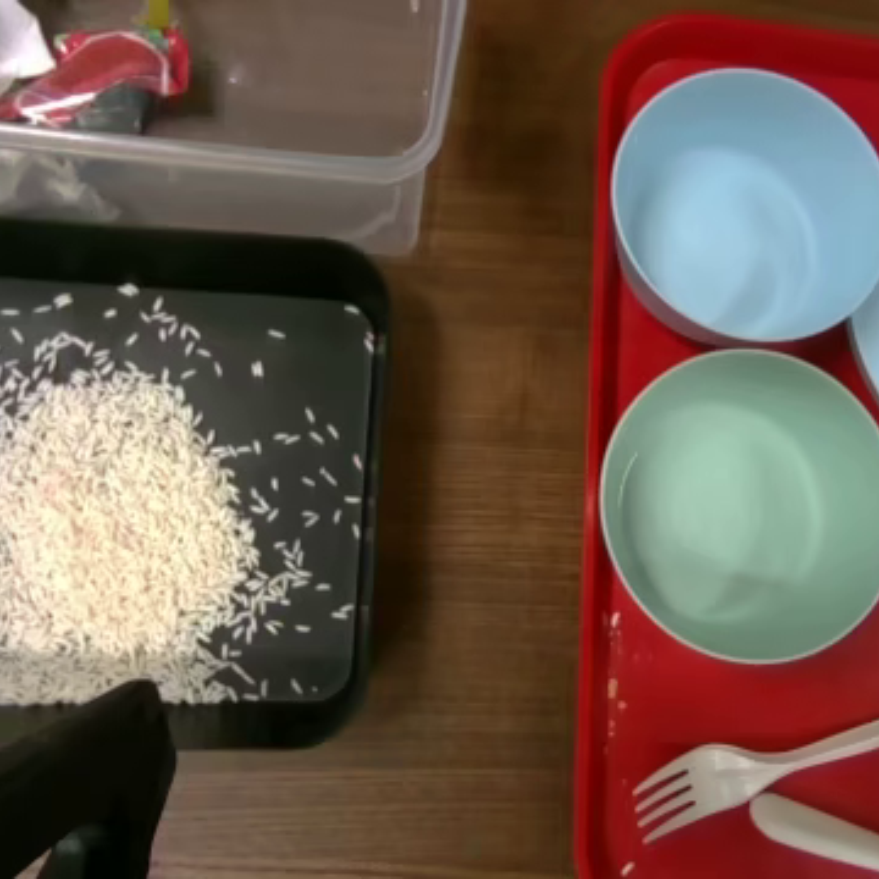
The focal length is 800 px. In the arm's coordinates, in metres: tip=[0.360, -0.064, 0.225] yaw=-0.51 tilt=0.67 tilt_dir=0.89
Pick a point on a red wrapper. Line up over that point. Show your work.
Red wrapper: at (98, 76)
Going straight down, the gripper lands at: (481, 637)
Error right in the image ≈ -0.165 m
Error up in the image ≈ 0.224 m
Image right, in the arm's axes = (cos(yaw), sin(yaw)) = (cos(-0.51), sin(-0.51)) = (0.873, -0.488)
Image up, in the arm's axes = (-sin(yaw), cos(yaw)) = (0.488, 0.873)
Move = error right × image right + error up × image up = -0.165 × (0.873, -0.488) + 0.224 × (0.488, 0.873) = (-0.035, 0.276) m
Target = tip + move = (0.360, -0.064) + (-0.035, 0.276) = (0.325, 0.212) m
Length of the move = √((-0.035)² + 0.276²) = 0.278 m
Lined up already (within 0.02 m)? 0.278 ≥ 0.02, so no
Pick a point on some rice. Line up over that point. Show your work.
Rice: at (84, 523)
Going straight down, the gripper lands at: (481, 637)
Error right in the image ≈ -0.157 m
Error up in the image ≈ 0.043 m
Image right, in the arm's axes = (cos(yaw), sin(yaw)) = (cos(-0.51), sin(-0.51)) = (0.873, -0.488)
Image up, in the arm's axes = (-sin(yaw), cos(yaw)) = (0.488, 0.873)
Move = error right × image right + error up × image up = -0.157 × (0.873, -0.488) + 0.043 × (0.488, 0.873) = (-0.116, 0.114) m
Target = tip + move = (0.360, -0.064) + (-0.116, 0.114) = (0.244, 0.050) m
Length of the move = √((-0.116)² + 0.114²) = 0.163 m
Lined up already (within 0.02 m)? 0.163 ≥ 0.02, so no
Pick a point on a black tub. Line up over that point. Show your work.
Black tub: at (328, 272)
Going straight down, the gripper lands at: (481, 637)
Error right in the image ≈ -0.067 m
Error up in the image ≈ 0.145 m
Image right, in the arm's axes = (cos(yaw), sin(yaw)) = (cos(-0.51), sin(-0.51)) = (0.873, -0.488)
Image up, in the arm's axes = (-sin(yaw), cos(yaw)) = (0.488, 0.873)
Move = error right × image right + error up × image up = -0.067 × (0.873, -0.488) + 0.145 × (0.488, 0.873) = (0.012, 0.159) m
Target = tip + move = (0.360, -0.064) + (0.012, 0.159) = (0.372, 0.095) m
Length of the move = √(0.012² + 0.159²) = 0.159 m
Lined up already (within 0.02 m)? 0.159 ≥ 0.02, so no
